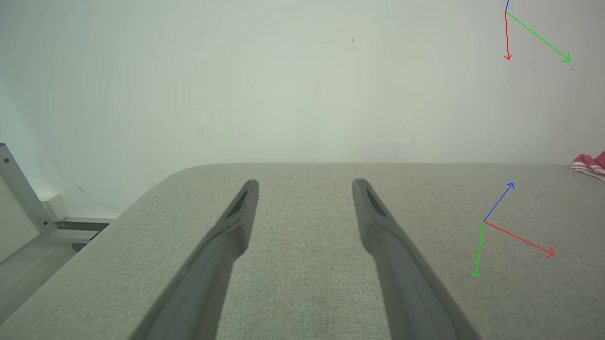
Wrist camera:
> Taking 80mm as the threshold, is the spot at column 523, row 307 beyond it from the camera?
Yes
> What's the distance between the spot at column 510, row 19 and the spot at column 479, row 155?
Roughly 335mm
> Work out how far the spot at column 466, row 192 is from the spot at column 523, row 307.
Roughly 198mm
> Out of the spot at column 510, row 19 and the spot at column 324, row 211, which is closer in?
The spot at column 324, row 211
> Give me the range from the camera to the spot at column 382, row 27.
Roughly 520mm
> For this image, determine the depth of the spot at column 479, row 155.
Roughly 642mm
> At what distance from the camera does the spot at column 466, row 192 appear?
Roughly 361mm
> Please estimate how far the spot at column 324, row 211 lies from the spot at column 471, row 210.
Roughly 206mm
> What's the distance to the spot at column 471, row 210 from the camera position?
Roughly 315mm
